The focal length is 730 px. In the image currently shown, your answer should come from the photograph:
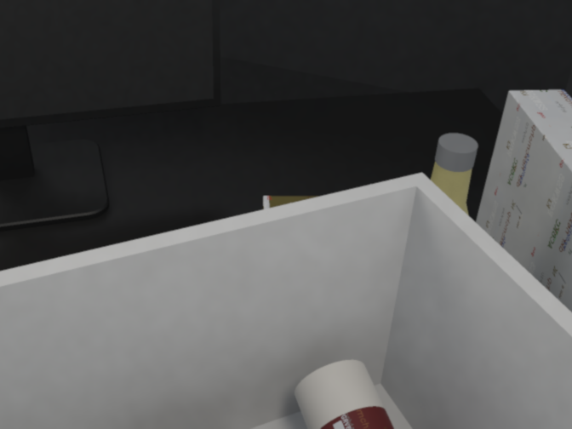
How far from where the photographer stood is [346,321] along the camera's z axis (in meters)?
0.588

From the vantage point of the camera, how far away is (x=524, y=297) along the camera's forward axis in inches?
17.58

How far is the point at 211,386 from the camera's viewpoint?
22.14 inches

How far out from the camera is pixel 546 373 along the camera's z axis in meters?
0.444

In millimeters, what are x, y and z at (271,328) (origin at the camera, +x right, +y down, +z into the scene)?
(-11, 86, 553)

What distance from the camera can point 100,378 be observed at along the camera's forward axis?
0.506m

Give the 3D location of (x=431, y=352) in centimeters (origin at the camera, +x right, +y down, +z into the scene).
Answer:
(11.3, 10.7, 56.4)

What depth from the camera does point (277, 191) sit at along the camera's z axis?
35.58 inches

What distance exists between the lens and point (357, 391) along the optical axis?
1.768 ft

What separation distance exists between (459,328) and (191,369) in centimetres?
19.8

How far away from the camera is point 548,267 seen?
63.5cm

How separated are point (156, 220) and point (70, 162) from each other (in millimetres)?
158

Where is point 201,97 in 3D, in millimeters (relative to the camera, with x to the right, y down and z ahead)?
(-102, -141, 879)

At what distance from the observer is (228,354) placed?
21.62 inches

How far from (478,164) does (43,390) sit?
66.7cm

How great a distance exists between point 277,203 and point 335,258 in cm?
22.1

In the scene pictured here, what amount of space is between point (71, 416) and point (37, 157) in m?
0.489
